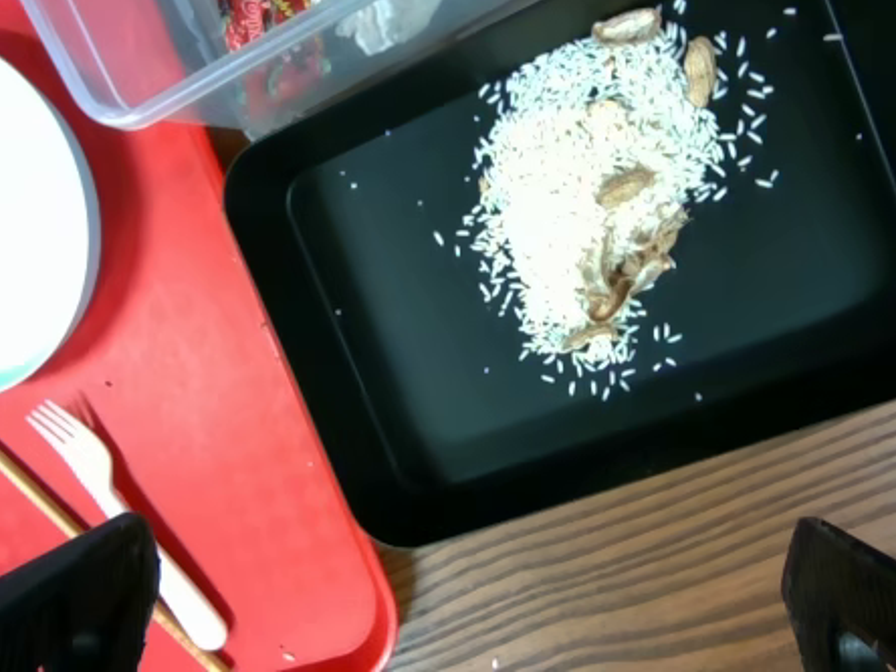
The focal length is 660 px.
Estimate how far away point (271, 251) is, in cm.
29.4
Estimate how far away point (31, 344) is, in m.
0.345
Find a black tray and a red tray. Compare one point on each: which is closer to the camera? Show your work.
Black tray: at (842, 299), depth ≈ 27.1 cm
Red tray: at (168, 360), depth ≈ 33.5 cm
Comparison: 27.1 < 33.5
Closer to the camera: black tray
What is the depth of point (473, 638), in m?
0.325
